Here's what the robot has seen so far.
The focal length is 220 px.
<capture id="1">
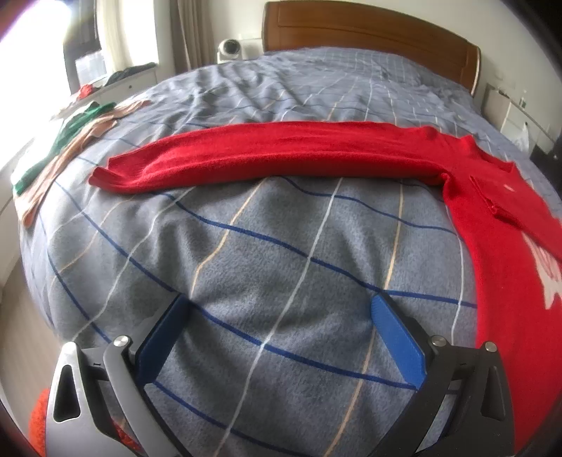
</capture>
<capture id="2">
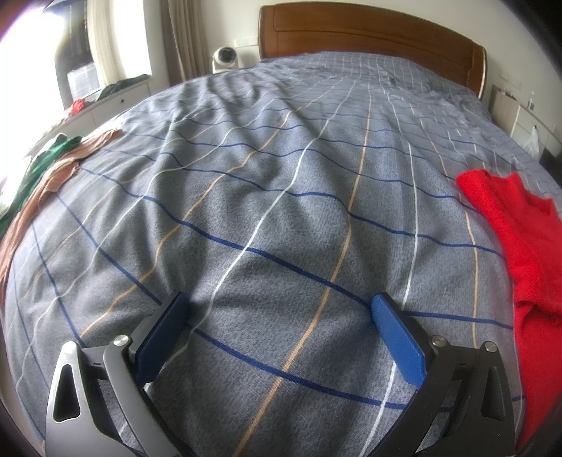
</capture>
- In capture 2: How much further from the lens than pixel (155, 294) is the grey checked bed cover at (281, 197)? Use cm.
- 4.5 centimeters
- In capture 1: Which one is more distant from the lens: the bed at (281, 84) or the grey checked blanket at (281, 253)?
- the bed
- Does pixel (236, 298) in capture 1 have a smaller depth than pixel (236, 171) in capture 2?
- yep
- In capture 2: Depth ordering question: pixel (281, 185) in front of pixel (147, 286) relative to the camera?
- nope
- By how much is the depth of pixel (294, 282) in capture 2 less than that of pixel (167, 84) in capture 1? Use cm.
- 34.4 centimeters
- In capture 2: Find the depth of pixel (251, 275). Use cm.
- 9.9 centimeters
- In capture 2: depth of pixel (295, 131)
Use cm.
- 20.8 centimeters
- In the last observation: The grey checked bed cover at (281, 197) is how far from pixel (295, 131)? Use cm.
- 11.0 centimeters
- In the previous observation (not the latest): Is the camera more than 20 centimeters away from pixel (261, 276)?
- nope
